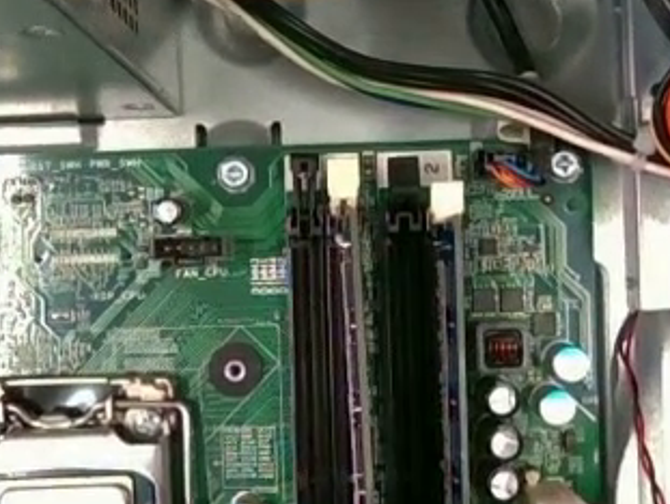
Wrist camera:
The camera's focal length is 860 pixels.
[request] Are the camera and the motherboard @ <72, 281> separated by more than 34 centimeters?
[A] Yes
[B] No
[reply] [B]
[request] What's the depth of the surface at <272, 184> in this frame?
[A] 43.0 centimeters
[B] 28.6 centimeters
[C] 19.0 centimeters
[reply] [C]
[request] How far is the motherboard @ <72, 281> from the surface at <416, 39>?
[A] 4.6 centimeters
[B] 2.1 centimeters
[C] 1.0 centimeters
[D] 9.7 centimeters
[reply] [D]
[request] For this image, is the surface at <416, 39> less than 11 centimeters away from the camera?
[A] Yes
[B] No
[reply] [B]
[request] What depth would a depth sensor at the camera report for the surface at <543, 278>?
[A] 19.1 centimeters
[B] 10.7 centimeters
[reply] [A]
